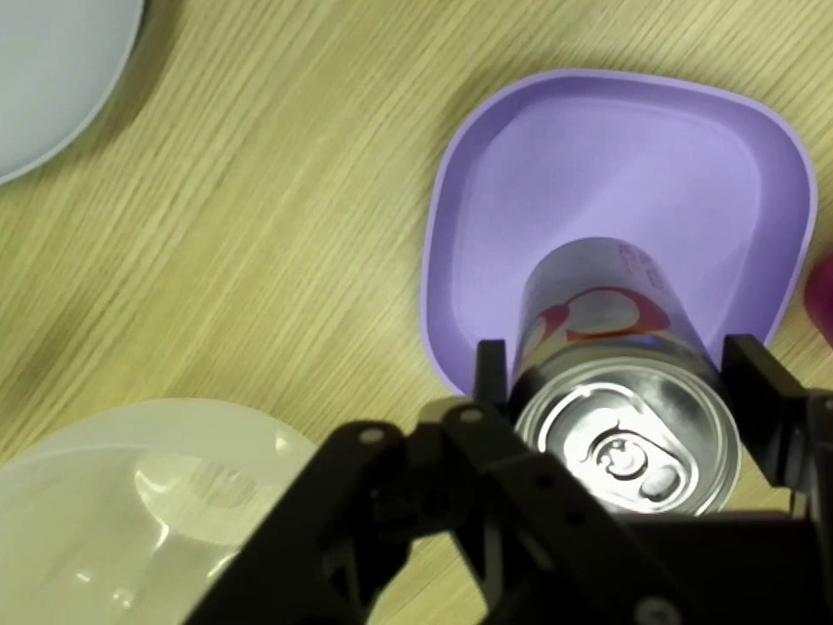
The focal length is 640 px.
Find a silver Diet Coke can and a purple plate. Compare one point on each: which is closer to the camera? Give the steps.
Silver Diet Coke can: at (619, 409), depth ≈ 14.3 cm
Purple plate: at (654, 161), depth ≈ 31.4 cm
Comparison: 14.3 < 31.4
Closer to the camera: silver Diet Coke can
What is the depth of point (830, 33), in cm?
29.5
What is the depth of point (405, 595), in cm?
44.1
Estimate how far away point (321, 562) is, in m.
0.087
